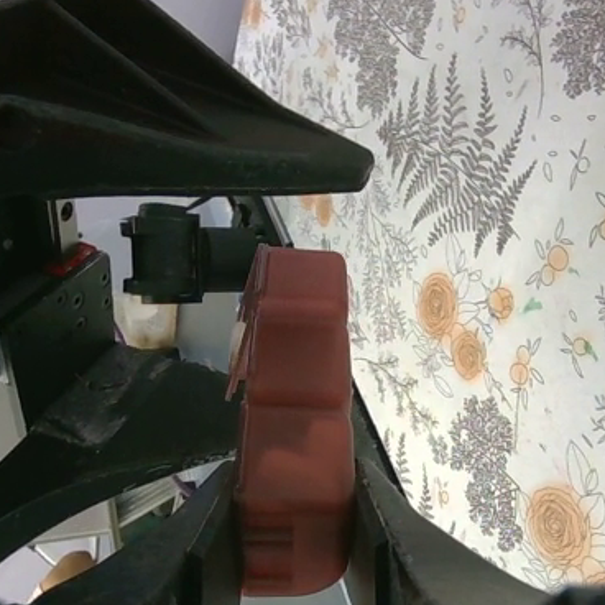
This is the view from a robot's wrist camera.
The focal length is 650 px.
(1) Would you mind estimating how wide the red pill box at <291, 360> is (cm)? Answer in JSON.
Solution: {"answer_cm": 2}
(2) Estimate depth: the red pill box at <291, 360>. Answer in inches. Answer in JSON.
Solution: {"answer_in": 6}
